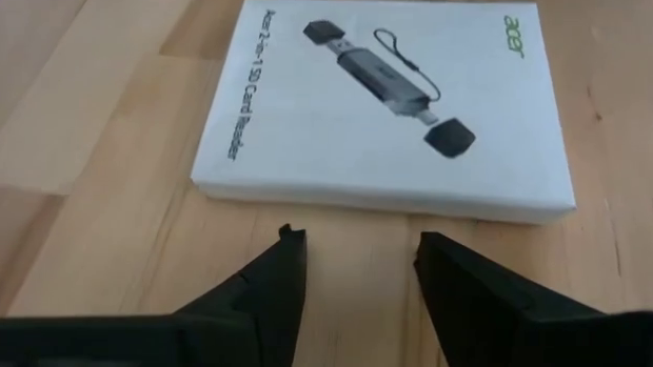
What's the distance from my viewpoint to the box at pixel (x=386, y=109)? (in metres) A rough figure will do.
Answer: 0.11
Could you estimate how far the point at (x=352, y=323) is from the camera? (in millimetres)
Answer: 97
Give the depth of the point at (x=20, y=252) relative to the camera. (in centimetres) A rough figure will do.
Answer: 11
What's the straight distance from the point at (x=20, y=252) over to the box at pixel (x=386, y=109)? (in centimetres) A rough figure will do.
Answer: 13
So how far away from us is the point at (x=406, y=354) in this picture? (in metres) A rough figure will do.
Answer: 0.09
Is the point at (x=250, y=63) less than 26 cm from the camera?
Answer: Yes
